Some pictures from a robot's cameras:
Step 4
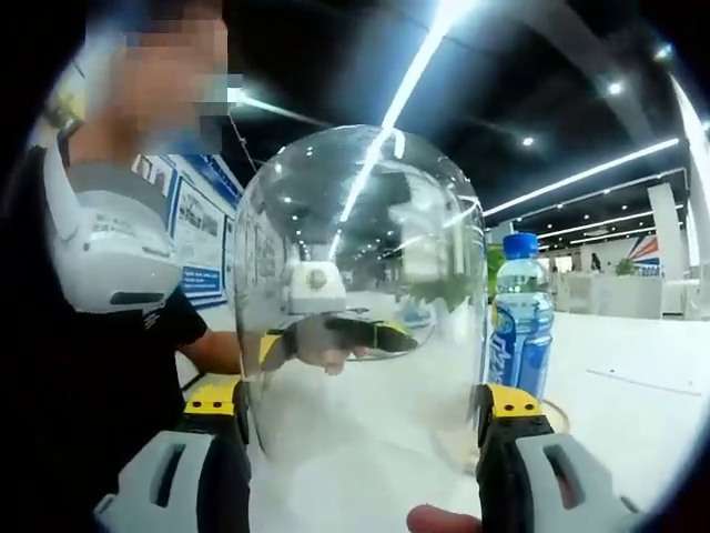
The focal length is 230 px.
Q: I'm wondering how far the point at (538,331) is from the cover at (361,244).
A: 193 millimetres
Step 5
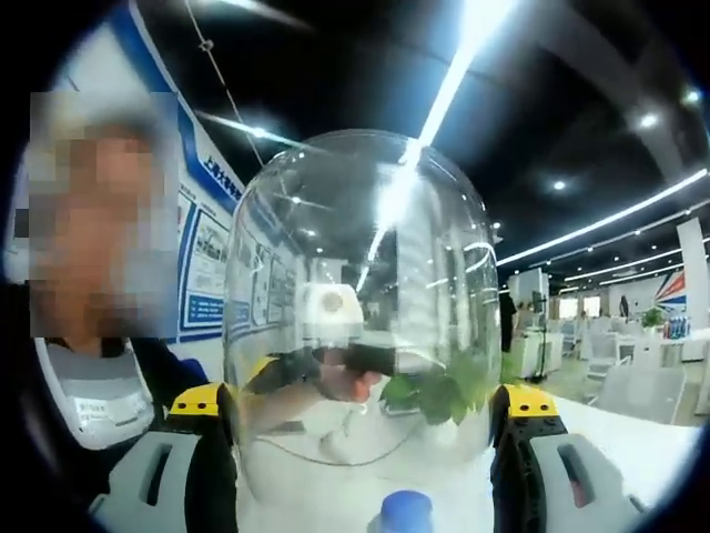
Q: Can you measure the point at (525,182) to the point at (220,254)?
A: 3763 millimetres
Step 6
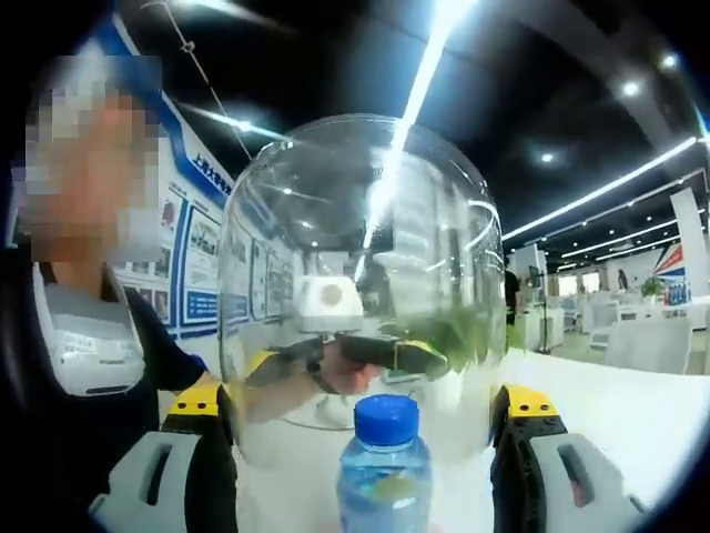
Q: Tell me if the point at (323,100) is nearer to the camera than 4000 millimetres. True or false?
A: true
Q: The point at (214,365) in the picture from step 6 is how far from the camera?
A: 2005 millimetres
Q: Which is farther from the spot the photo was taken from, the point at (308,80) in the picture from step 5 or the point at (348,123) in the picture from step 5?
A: the point at (348,123) in the picture from step 5
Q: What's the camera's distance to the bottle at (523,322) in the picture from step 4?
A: 173 millimetres
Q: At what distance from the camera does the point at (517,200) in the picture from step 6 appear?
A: 3111 millimetres
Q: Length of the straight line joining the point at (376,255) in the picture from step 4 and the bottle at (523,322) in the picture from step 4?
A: 177 millimetres
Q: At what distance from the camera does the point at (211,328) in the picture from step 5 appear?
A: 2070 millimetres
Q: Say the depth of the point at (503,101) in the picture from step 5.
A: 1396 millimetres
